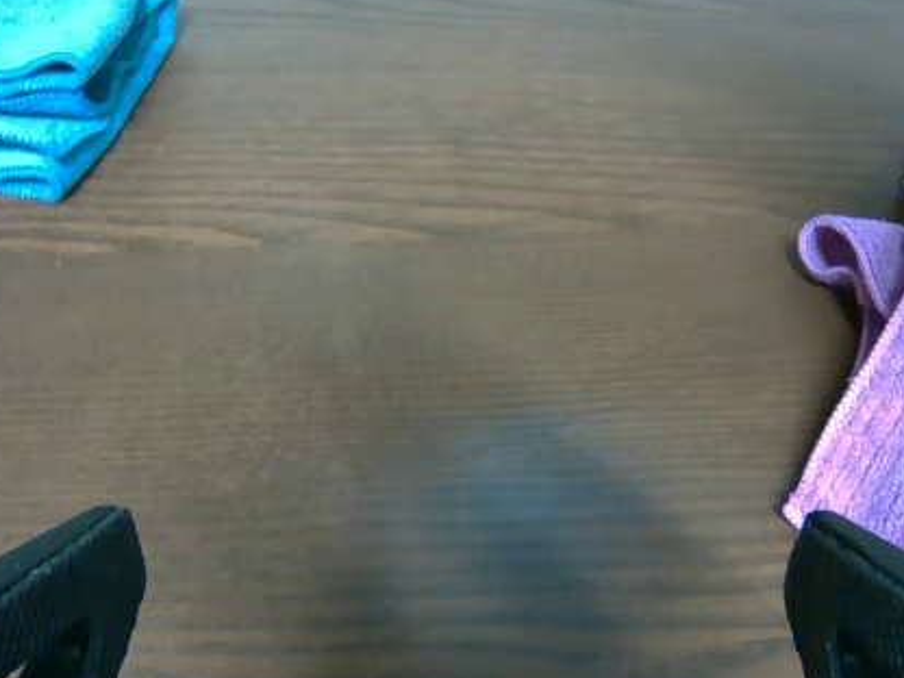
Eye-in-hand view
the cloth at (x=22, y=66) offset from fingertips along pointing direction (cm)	25.1
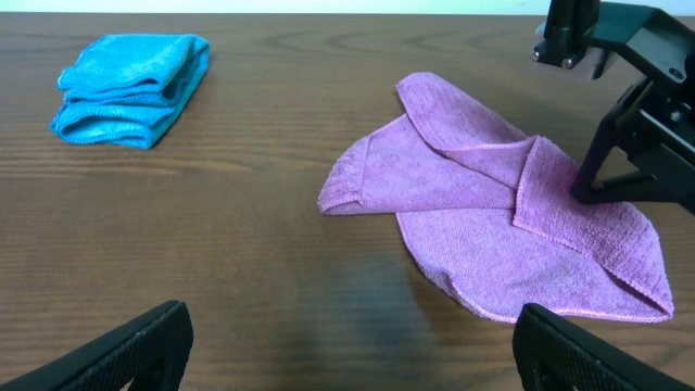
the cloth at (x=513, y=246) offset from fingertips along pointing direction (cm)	15.0
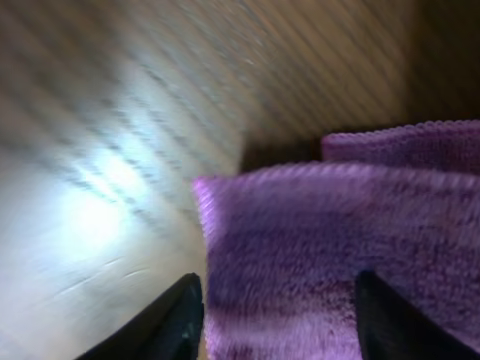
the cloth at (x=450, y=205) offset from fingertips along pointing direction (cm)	0.9
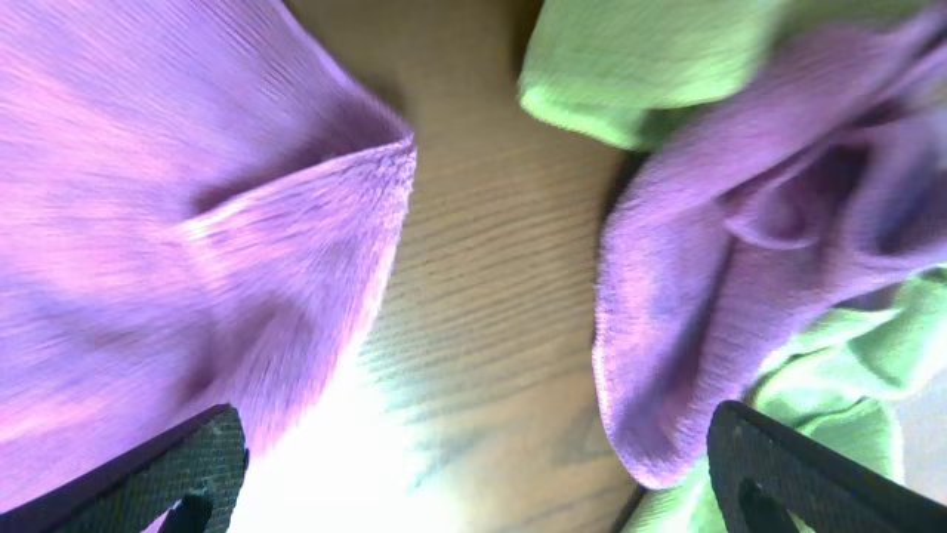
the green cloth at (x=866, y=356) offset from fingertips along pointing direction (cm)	12.7
